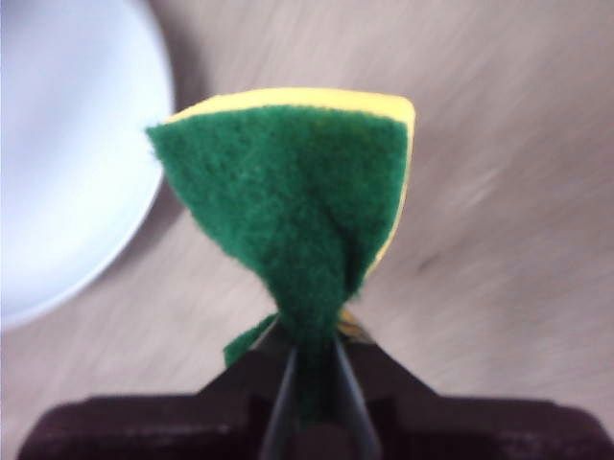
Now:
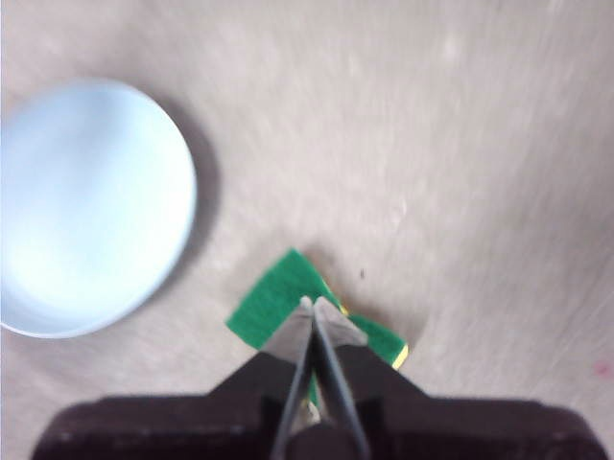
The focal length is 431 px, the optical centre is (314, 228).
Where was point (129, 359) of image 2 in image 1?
[68, 366]
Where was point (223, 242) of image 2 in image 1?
hidden
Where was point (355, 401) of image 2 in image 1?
on the gripper
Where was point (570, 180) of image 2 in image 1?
out of view
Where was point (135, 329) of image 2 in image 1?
[78, 321]
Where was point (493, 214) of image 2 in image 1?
out of view
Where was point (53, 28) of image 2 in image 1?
out of view
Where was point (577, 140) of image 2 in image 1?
out of view
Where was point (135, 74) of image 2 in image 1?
out of view
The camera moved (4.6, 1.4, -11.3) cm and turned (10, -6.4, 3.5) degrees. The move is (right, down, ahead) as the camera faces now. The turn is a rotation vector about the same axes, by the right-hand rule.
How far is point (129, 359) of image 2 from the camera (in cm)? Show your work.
In image 1: (68, 366)
Lens distortion: small
Corrected for the turn = (68, 366) rotated by (-10, 6.4, -3.5) degrees = (124, 458)
Disparity in y = 458 − 359 = 99 px
Pixels from centre = 458 − 228 = 230 px
Depth = (focal length × move down − pixels from centre × move ahead) ÷ disparity = (431 × 1.4 − 230 × (-11.3)) ÷ 99 = (603.4 − (-2599)) ÷ 99 = 3202.4 ÷ 99 = 32.3 cm
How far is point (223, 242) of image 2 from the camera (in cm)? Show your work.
In image 1: hidden, so can't triangulate
Estimated depth ≈ 33.6 cm
